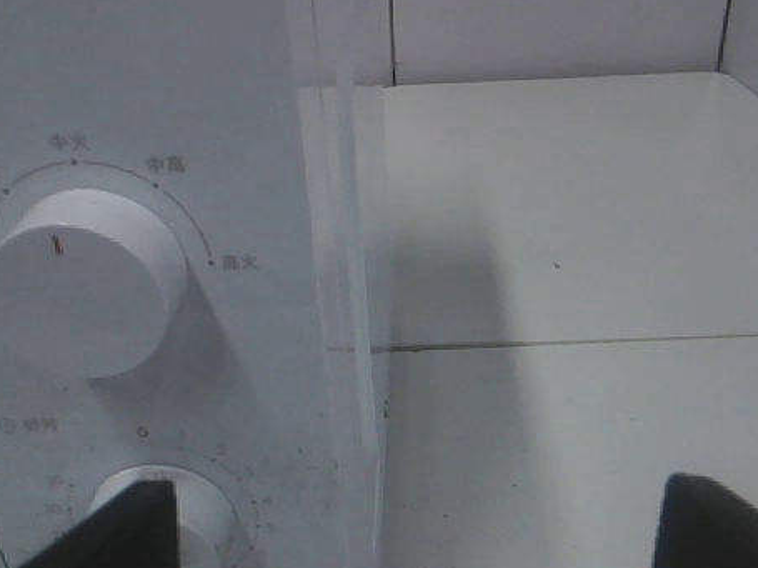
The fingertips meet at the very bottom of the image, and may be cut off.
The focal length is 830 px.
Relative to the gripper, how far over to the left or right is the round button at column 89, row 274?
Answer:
6.4 centimetres to the left
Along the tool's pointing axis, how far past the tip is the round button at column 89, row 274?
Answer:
About 5.9 centimetres
